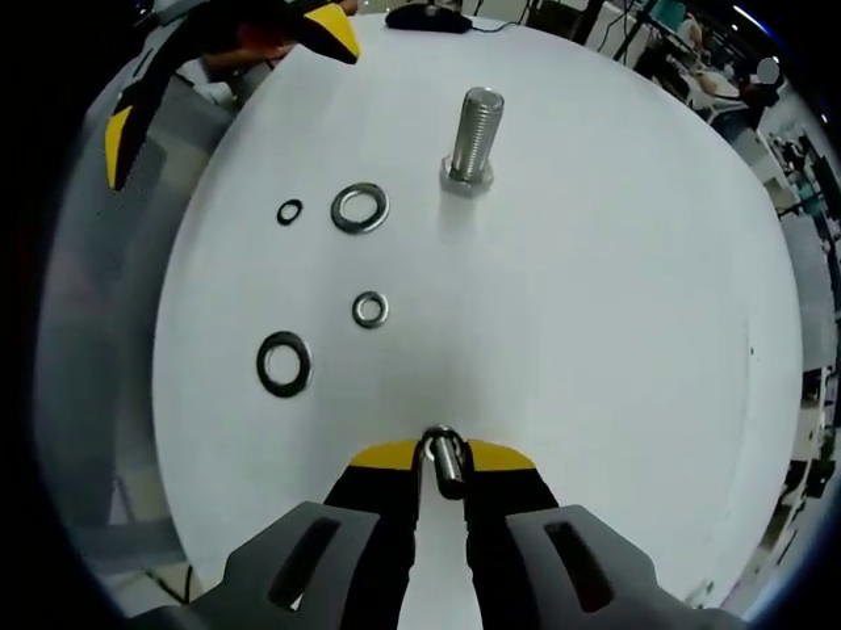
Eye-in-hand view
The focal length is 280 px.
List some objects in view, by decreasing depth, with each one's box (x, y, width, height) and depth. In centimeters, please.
- metal washer: [331, 182, 58, 53], 15.1 cm
- metal washer: [352, 291, 37, 38], 14.2 cm
- large silver bolt: [440, 87, 65, 109], 13.9 cm
- small black ring: [256, 331, 57, 67], 13.5 cm

